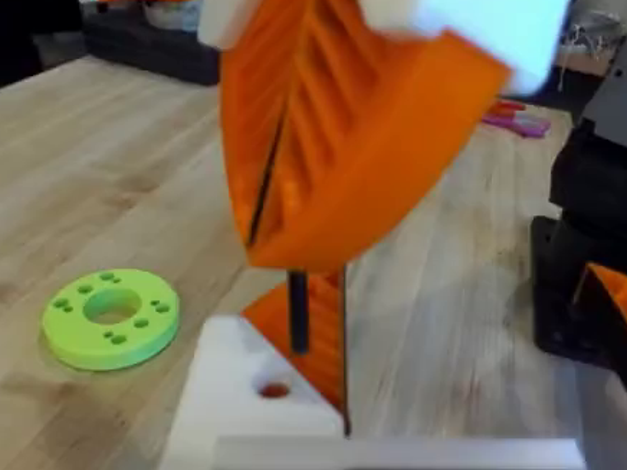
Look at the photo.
<question>Width of the yellow-green disc please. (Unit: cm)</question>
<answer>9 cm</answer>
<question>Could you estimate how far the yellow-green disc is from the camera? (Unit: cm)</question>
<answer>39 cm</answer>
